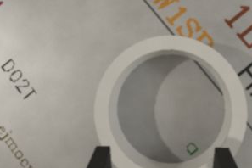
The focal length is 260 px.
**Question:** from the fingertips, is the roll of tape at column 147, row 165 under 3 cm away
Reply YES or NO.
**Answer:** NO

